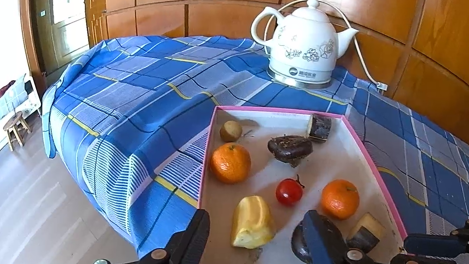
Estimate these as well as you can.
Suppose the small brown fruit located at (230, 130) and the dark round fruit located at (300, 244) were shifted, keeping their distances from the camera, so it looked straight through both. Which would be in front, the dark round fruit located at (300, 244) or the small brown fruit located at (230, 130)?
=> the dark round fruit
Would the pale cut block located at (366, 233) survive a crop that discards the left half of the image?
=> yes
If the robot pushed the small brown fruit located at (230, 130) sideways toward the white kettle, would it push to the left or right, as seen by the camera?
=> right
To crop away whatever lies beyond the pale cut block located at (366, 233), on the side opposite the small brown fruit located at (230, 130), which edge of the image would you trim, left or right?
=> right
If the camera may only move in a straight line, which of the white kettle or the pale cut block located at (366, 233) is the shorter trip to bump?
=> the pale cut block
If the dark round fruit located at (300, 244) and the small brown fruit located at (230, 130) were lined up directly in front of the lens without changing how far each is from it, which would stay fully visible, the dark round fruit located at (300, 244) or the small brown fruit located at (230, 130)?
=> the dark round fruit
